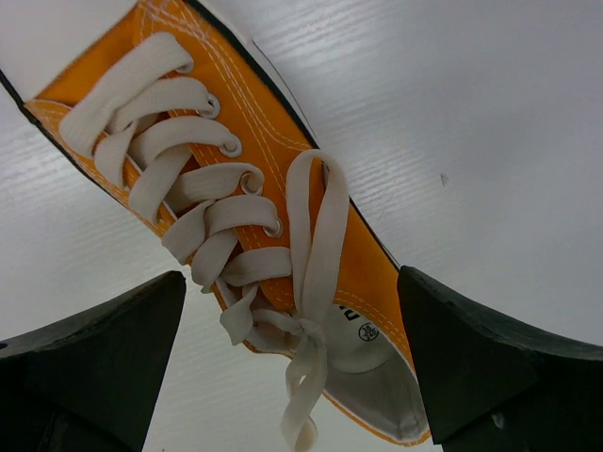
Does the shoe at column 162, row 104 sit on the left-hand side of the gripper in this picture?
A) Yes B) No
A
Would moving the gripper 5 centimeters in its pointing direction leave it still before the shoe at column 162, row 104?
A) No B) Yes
A
